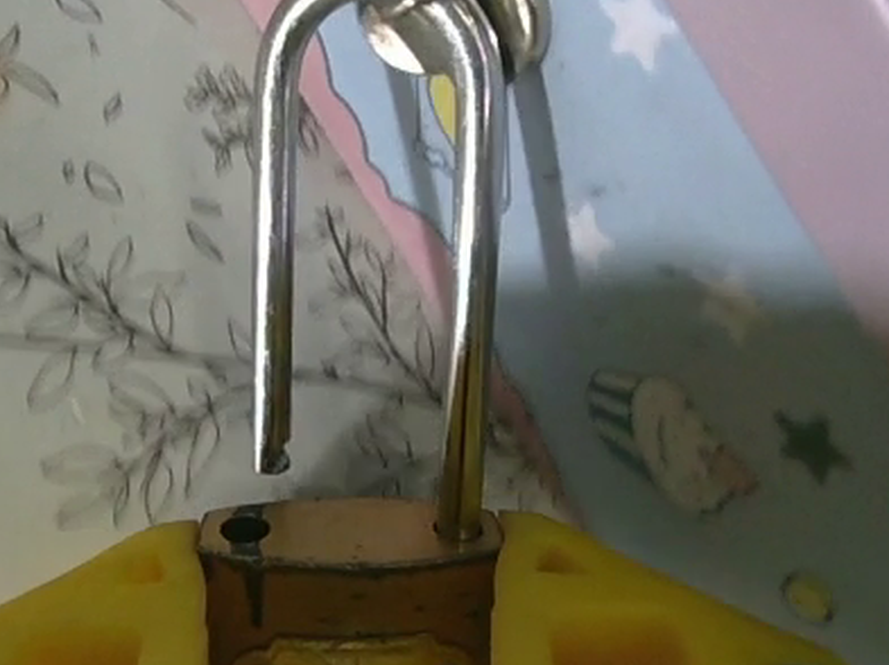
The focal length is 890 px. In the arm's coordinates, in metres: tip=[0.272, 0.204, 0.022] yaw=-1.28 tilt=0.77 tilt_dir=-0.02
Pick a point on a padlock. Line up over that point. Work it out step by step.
Padlock: at (349, 629)
Spot straight below the gripper: (343, 577)
Offset right in the image ≈ -0.004 m
Offset up in the image ≈ -0.003 m
Image right, in the arm's axes = (cos(yaw), sin(yaw)) = (cos(-1.28), sin(-1.28)) = (0.287, -0.958)
Image up, in the arm's axes = (-sin(yaw), cos(yaw)) = (0.958, 0.287)
Move = offset right × image right + offset up × image up = -0.004 × (0.287, -0.958) + (-0.003) × (0.958, 0.287) = (-0.004, 0.003) m
Goal = tip + move = (0.272, 0.204) + (-0.004, 0.003) = (0.268, 0.207) m
Length of the move = √((-0.004)² + 0.003²) = 0.005 m
Already lined up (within 0.02 m)? 0.005 < 0.02, so yes
